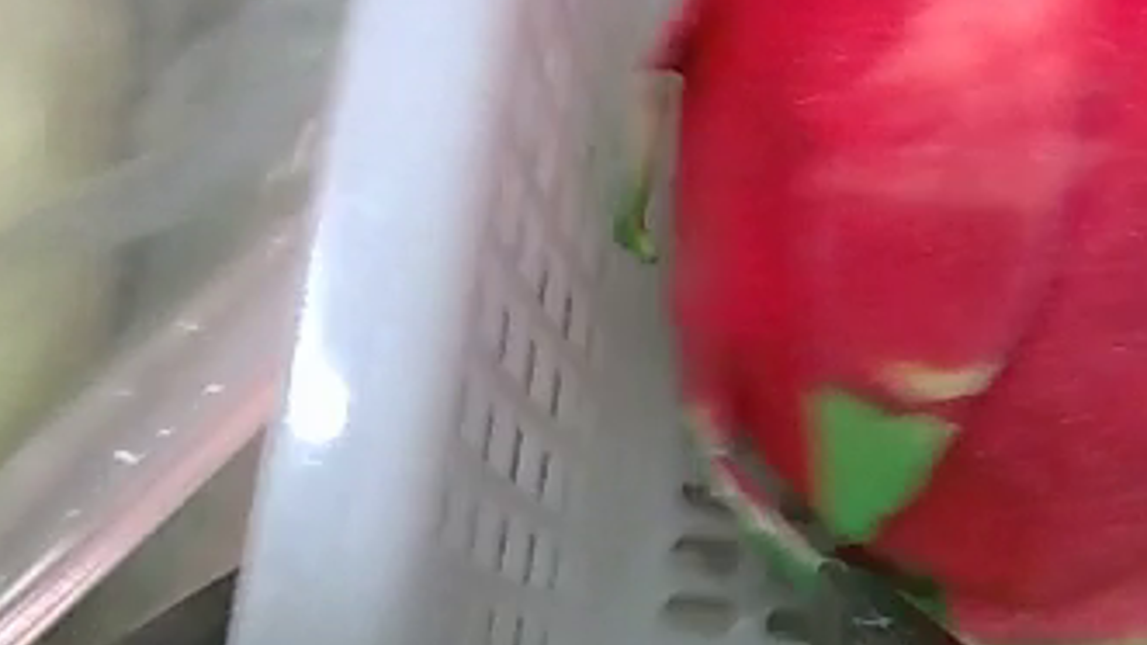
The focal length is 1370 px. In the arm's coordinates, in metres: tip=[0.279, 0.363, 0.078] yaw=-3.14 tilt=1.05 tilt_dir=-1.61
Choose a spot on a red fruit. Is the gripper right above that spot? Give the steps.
Red fruit: at (1062, 213)
Spot straight below the gripper: (539, 620)
Offset right in the image ≈ 0.047 m
Offset up in the image ≈ 0.035 m
Image right, in the arm's axes = (cos(yaw), sin(yaw)) = (cos(-3.14), sin(-3.14)) = (-1.000, -0.002)
Image up, in the arm's axes = (-sin(yaw), cos(yaw)) = (0.002, -1.000)
Move = offset right × image right + offset up × image up = 0.047 × (-1.000, -0.002) + 0.035 × (0.002, -1.000) = (-0.047, -0.035) m
Goal = tip + move = (0.279, 0.363) + (-0.047, -0.035) = (0.232, 0.328) m
Distance to move = √((-0.047)² + (-0.035)²) = 0.059 m
Lined up (within 0.02 m)? 0.059 ≥ 0.02, so no
